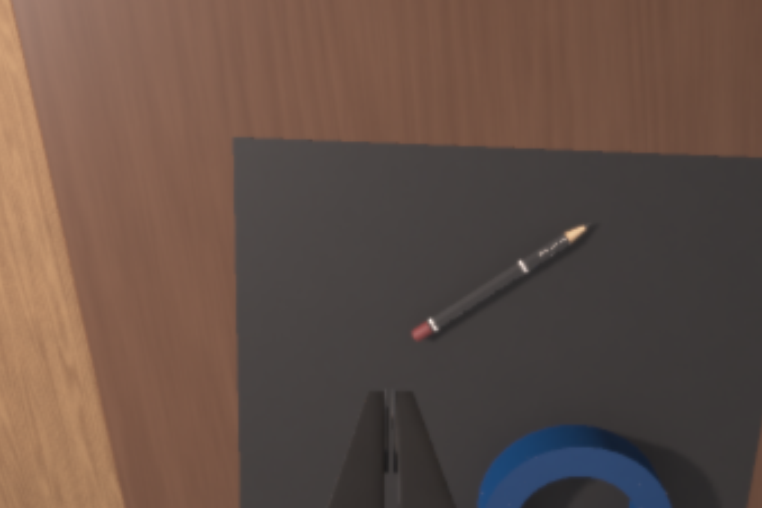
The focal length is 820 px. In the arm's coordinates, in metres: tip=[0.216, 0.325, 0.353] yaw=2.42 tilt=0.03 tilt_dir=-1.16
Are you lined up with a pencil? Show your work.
Pencil: pixel (497, 284)
Where the gripper would land: (403, 106)
Error right in the image ≈ 0.054 m
Error up in the image ≈ -0.101 m
Image right, in the arm's axes = (cos(yaw), sin(yaw)) = (cos(2.42), sin(2.42)) = (-0.751, 0.661)
Image up, in the arm's axes = (-sin(yaw), cos(yaw)) = (-0.661, -0.751)
Move = error right · image right + error up · image up = 0.054 · (-0.751, 0.661) + (-0.101) · (-0.661, -0.751) = (0.026, 0.112) m
New position = tip + move = (0.216, 0.325) + (0.026, 0.112) = (0.242, 0.437) m
Distance to move = √(0.026² + 0.112²) = 0.115 m
Lined up (within 0.02 m)? 0.115 ≥ 0.02, so no
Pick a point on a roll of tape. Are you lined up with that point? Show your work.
Roll of tape: pixel (560, 459)
Where the gripper would land: (403, 106)
Error right in the image ≈ 0.092 m
Error up in the image ≈ -0.205 m
Image right, in the arm's axes = (cos(yaw), sin(yaw)) = (cos(2.42), sin(2.42)) = (-0.751, 0.661)
Image up, in the arm's axes = (-sin(yaw), cos(yaw)) = (-0.661, -0.751)
Move = error right · image right + error up · image up = 0.092 · (-0.751, 0.661) + (-0.205) · (-0.661, -0.751) = (0.066, 0.215) m
New position = tip + move = (0.216, 0.325) + (0.066, 0.215) = (0.282, 0.540) m
Distance to move = √(0.066² + 0.215²) = 0.225 m
Lined up (within 0.02 m)? 0.225 ≥ 0.02, so no
